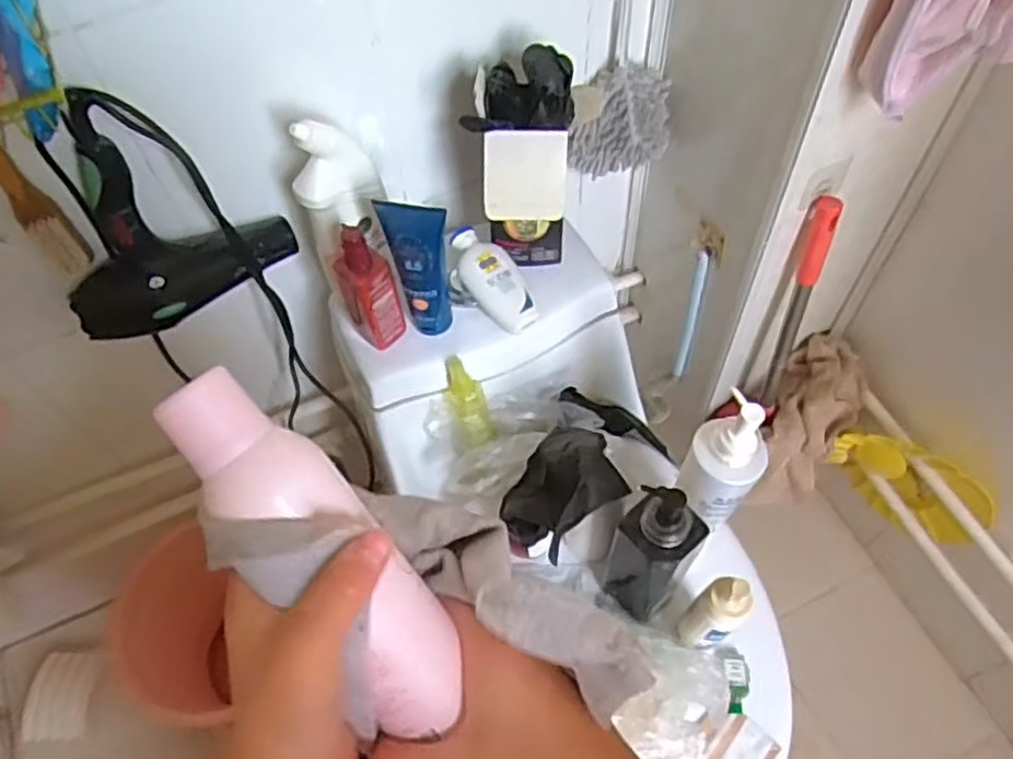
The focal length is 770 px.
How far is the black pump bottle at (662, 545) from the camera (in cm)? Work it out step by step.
Edges: (685, 494), (616, 602)
True span ≈ 13.3 cm
Apparent span = √((685 − 616)² + (602 − 494)²) = 128 px
Distance = focal length × true span ÷ apparent span = 770 × 13.3 ÷ 128 = 80.0 cm
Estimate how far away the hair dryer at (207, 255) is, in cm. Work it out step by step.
Edges: (95, 90), (95, 339)
True span ≈ 24.4 cm
Apparent span = 339 − 90 = 249 px
Distance = focal length × true span ÷ apparent span = 770 × 24.4 ÷ 249 = 75.5 cm
